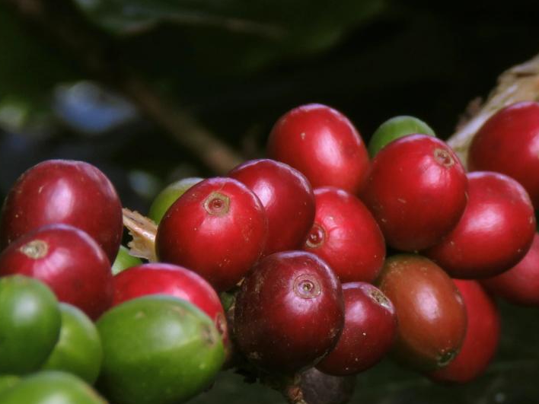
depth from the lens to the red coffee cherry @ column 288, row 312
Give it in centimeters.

Depth: 20.2 centimeters.

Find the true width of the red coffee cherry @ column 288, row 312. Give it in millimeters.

Approximately 14 millimeters.

